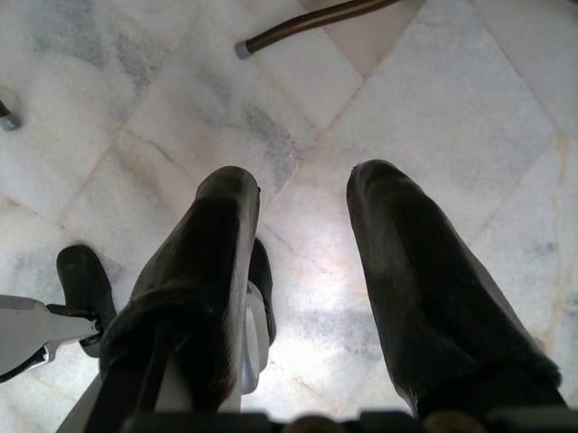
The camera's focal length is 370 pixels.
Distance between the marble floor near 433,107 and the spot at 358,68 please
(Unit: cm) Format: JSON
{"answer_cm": 15.0}
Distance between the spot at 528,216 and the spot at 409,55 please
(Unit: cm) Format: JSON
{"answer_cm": 36.2}
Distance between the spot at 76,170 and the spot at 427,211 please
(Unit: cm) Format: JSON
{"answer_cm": 67.3}
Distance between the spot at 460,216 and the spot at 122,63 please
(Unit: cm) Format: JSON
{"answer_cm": 65.0}
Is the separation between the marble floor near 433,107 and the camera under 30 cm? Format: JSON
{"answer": false}
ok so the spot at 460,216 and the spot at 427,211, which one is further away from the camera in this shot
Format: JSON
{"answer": "spot at 460,216"}
